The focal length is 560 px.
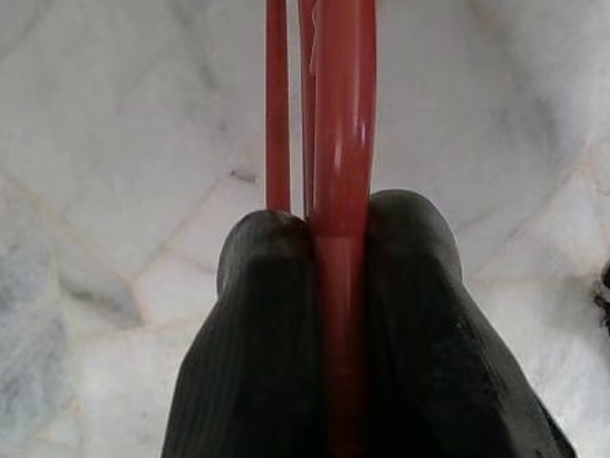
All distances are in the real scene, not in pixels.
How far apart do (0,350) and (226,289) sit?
742mm

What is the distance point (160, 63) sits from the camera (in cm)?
65.3

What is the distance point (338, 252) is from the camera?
3.05 inches

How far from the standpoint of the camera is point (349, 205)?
0.256ft

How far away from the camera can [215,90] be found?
25.70 inches

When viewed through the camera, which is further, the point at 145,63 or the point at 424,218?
the point at 145,63

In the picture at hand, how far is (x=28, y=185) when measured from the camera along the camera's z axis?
2.217ft

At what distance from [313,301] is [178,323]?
63.7 cm

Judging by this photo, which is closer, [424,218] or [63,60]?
[424,218]

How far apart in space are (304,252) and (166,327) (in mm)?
638

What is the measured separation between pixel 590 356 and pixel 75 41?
710 mm

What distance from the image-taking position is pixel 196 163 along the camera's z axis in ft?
2.168

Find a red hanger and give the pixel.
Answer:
(341, 77)

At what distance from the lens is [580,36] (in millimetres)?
622

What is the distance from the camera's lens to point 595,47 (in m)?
0.622

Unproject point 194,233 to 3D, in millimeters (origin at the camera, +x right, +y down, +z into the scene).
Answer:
(-132, 5, 668)

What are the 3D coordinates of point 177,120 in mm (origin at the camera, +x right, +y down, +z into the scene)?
(-153, -129, 658)
